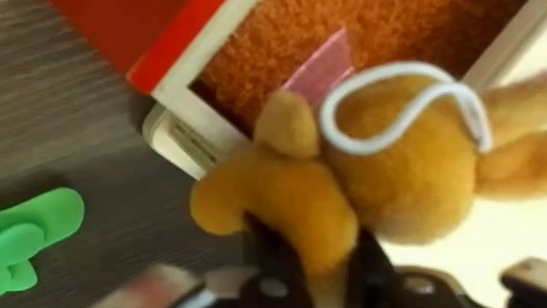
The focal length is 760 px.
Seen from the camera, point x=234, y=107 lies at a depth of 8in.
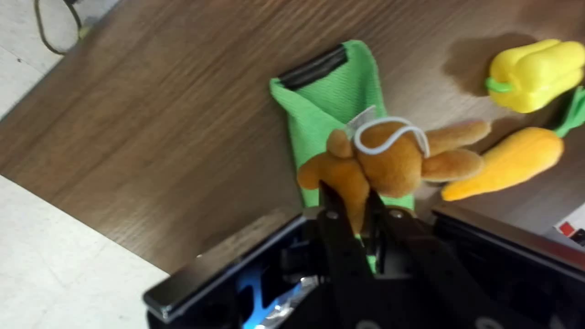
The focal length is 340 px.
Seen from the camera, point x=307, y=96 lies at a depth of 10in.
